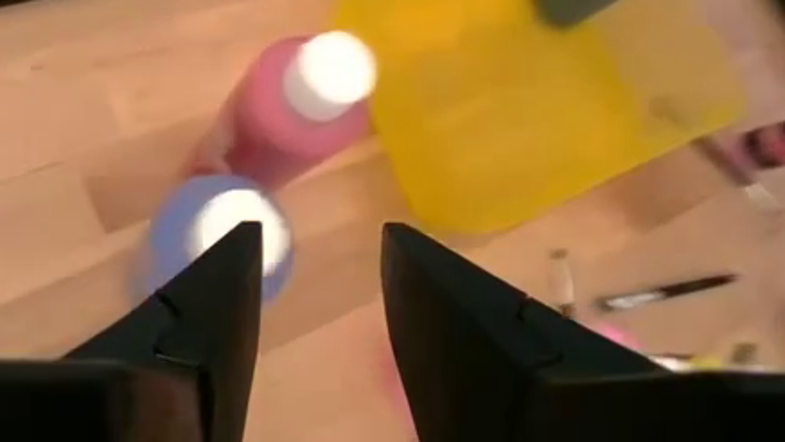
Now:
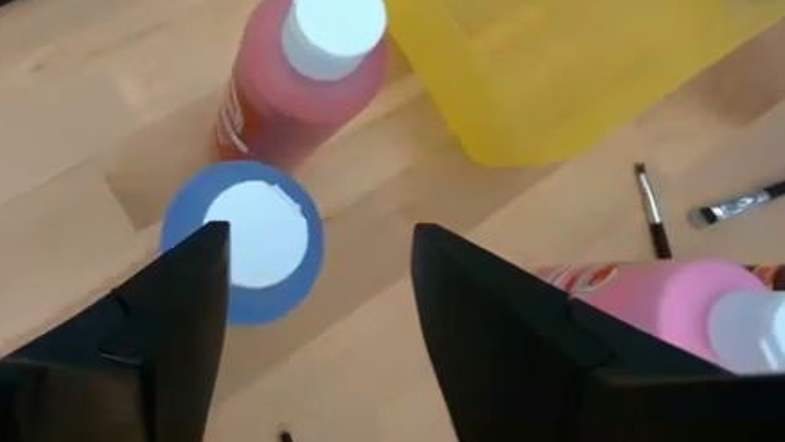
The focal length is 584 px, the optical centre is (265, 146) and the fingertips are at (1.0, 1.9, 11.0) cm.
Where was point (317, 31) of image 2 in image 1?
[315, 77]
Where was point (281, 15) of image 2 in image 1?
[286, 58]
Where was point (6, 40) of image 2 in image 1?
[8, 37]
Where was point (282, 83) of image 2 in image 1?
[276, 116]
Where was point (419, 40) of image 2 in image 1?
[387, 107]
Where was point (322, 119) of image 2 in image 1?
[307, 153]
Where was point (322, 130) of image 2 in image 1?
[304, 163]
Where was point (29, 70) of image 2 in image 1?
[29, 68]
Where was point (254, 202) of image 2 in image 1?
[245, 208]
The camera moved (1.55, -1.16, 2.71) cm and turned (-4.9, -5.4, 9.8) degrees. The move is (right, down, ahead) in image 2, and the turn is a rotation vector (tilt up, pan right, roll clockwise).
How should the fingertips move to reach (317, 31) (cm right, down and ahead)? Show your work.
Match in image 1: (315, 77)
Lens distortion: small
With the camera's turn undone = (315, 77) rotated by (4.9, 5.4, -9.8) degrees = (355, 12)
Shift in x = 355 - 317 = 38 px
Pixels from centre = 355 - 265 = 90 px
Depth = (focal length * move right - pixels from centre * move ahead) / shift = (584 * 1.55 - 90 * 2.71) / 38 = (905.2 - 243.9) / 38 = 661.3 / 38 = 17.4 cm
Right of the camera = (x - centre x) * depth / focal length = (317 - 265) * 17.4 / 584 = 1.5 cm
Down from the camera = (y - centre y) * depth / focal length = (31 - 146) * 17.4 / 584 = -3.4 cm
Offset = (right, down, depth) - fingertips = (1.5, -3.4, 17.4) - (1.0, 1.9, 11.0) = (0.5, -5.3, 6.4) cm
Between the fingers? no
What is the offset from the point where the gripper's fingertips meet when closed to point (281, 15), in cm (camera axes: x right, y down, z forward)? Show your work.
Match in image 1: (286, 58)
Lens distortion: small
With the camera's turn undone = (286, 58) rotated by (4.9, 5.4, -9.8) degrees = (322, -2)
Shift in x = 322 - 281 = 41 px
Pixels from centre = 322 - 265 = 57 px
Depth = (focal length * move right - pixels from centre * move ahead) / shift = (584 * 1.55 - 57 * 2.71) / 41 = (905.2 - 154.47) / 41 = 750.73 / 41 = 18.3 cm
Right of the camera = (x - centre x) * depth / focal length = (281 - 265) * 18.3 / 584 = 0.5 cm
Down from the camera = (y - centre y) * depth / focal length = (15 - 146) * 18.3 / 584 = -4.1 cm
Offset = (right, down, depth) - fingertips = (0.5, -4.1, 18.3) - (1.0, 1.9, 11.0) = (-0.5, -6.0, 7.3) cm
Between the fingers? no
